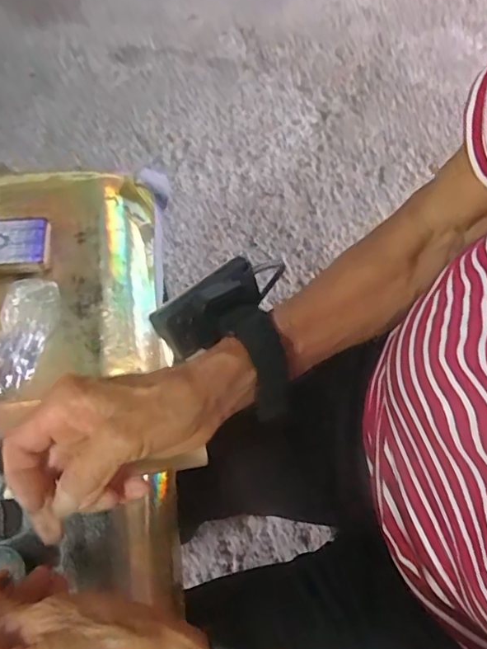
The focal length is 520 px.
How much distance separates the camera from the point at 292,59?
1.67 m

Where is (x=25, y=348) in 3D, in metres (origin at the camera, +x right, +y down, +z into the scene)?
(-0.188, 0.030, 0.460)

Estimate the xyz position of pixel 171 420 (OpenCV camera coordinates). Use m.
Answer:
(-0.036, 0.053, 0.257)

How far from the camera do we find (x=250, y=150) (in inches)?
57.55

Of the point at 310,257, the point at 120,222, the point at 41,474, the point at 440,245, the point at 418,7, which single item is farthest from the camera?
the point at 418,7

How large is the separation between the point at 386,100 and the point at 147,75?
0.66 m

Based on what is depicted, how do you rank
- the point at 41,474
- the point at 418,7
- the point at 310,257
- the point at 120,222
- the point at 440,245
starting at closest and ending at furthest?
the point at 41,474
the point at 440,245
the point at 120,222
the point at 310,257
the point at 418,7

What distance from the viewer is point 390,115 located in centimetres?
149.6

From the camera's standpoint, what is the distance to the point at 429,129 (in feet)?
4.66

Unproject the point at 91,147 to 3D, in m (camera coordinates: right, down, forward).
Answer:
(-0.395, -0.422, 1.509)

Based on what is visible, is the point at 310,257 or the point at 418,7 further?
the point at 418,7

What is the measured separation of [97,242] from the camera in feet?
1.74

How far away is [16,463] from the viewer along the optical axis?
0.27 m

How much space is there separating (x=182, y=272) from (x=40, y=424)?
95.3 cm

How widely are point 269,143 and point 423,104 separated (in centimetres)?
41.2

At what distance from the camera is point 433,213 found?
33.0 centimetres

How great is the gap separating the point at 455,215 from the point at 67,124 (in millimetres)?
1422

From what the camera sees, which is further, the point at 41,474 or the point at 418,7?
the point at 418,7

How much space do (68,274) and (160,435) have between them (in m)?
0.30

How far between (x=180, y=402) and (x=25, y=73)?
5.701 ft

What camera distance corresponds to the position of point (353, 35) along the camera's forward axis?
5.617ft

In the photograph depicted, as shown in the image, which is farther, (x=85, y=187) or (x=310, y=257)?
(x=310, y=257)

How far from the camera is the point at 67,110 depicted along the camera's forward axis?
62.06 inches
